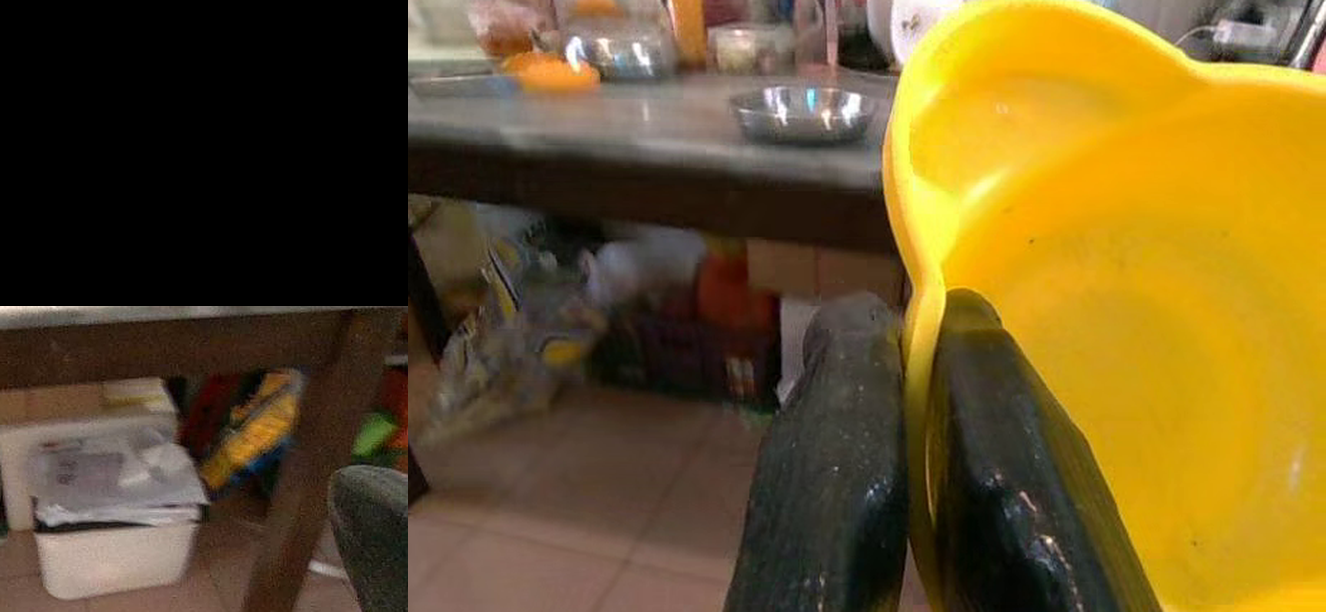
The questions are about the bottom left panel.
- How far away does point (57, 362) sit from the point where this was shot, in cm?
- 47 cm
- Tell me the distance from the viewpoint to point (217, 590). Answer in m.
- 1.11 m
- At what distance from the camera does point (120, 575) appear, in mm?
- 1033 mm
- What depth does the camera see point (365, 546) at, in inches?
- 4 in
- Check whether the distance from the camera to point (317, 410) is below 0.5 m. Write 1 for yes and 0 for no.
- 0
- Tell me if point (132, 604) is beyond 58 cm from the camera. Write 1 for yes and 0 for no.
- 1
